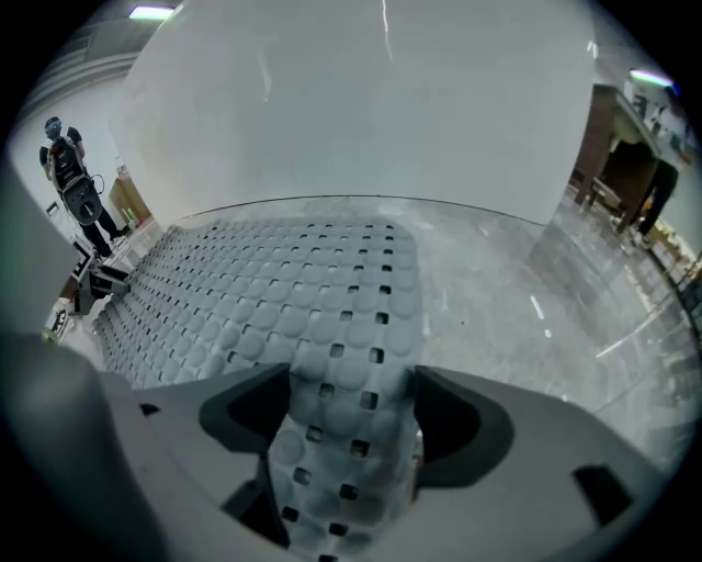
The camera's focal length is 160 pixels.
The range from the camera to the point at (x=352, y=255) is 12.9 cm.
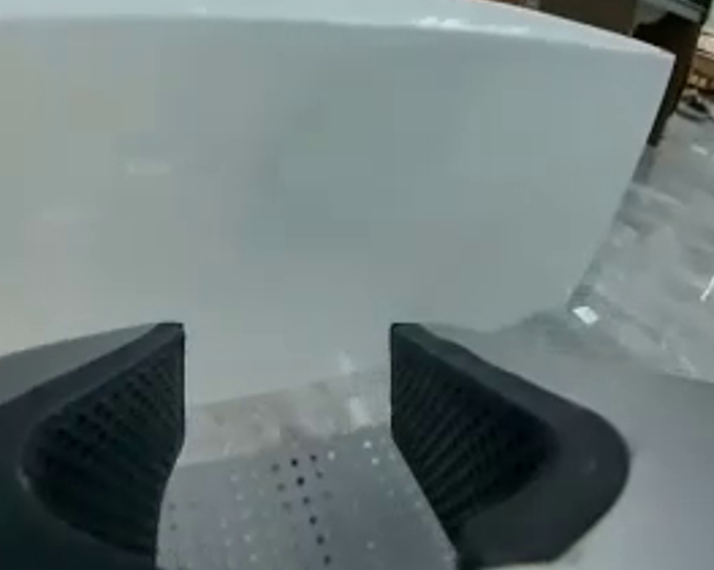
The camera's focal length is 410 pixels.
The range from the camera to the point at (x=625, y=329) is 86.7 cm.
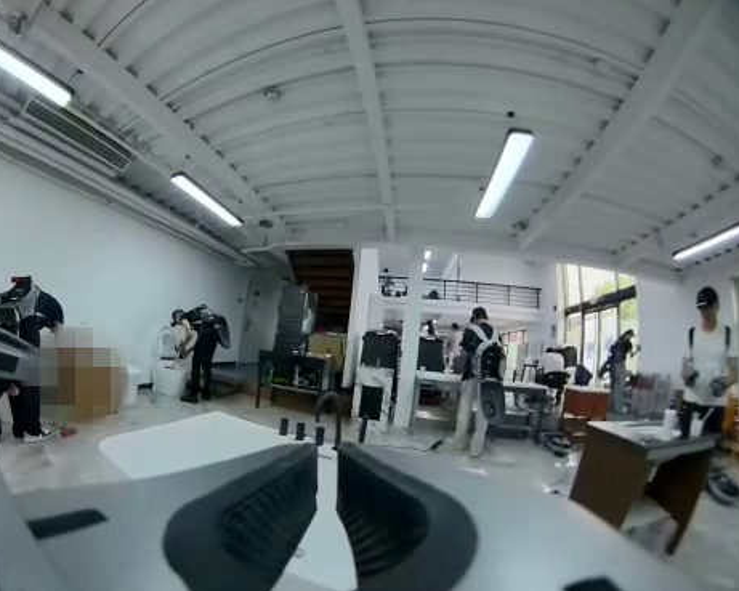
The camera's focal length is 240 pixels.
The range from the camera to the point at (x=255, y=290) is 478.6 cm.
